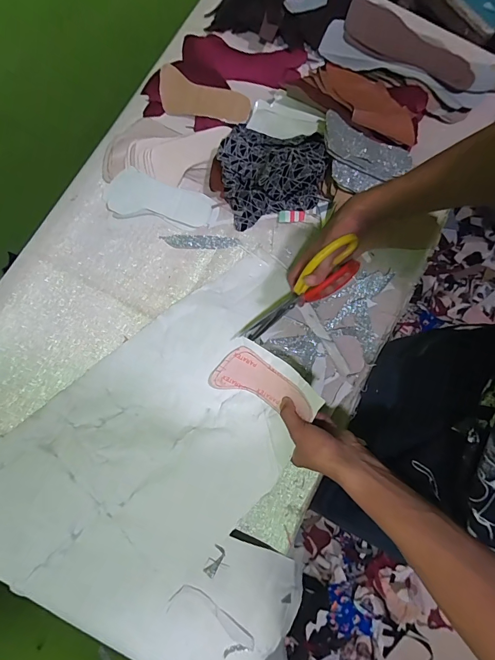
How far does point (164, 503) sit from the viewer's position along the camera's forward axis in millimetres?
515

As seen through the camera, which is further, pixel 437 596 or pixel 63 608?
pixel 63 608

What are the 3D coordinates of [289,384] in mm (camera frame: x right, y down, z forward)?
(60, 78, 506)

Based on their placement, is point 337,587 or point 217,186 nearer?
point 217,186

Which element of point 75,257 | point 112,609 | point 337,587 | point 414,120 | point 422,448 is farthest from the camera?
point 337,587

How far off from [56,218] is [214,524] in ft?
1.797

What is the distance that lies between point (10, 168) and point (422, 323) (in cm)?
161.3

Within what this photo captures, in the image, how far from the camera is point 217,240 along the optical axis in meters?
0.603

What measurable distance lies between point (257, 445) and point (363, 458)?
0.513 feet

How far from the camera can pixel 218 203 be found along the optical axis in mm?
612

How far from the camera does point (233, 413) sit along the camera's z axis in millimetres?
528

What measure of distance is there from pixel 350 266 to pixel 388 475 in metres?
0.300

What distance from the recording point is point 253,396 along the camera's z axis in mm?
528

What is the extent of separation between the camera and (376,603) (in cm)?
120.5

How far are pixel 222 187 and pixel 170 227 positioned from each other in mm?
109

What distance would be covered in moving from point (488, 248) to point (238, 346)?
1364 mm

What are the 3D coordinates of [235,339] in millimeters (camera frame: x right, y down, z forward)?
(-18, 15, 544)

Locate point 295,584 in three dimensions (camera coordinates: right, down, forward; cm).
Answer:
(7.4, 39.1, 54.2)

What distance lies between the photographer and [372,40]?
63.5 centimetres

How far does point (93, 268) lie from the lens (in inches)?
22.88

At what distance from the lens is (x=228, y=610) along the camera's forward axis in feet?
1.628

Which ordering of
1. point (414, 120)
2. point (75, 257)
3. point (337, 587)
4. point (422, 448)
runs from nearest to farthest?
1. point (422, 448)
2. point (75, 257)
3. point (414, 120)
4. point (337, 587)

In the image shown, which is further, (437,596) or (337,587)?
(337,587)
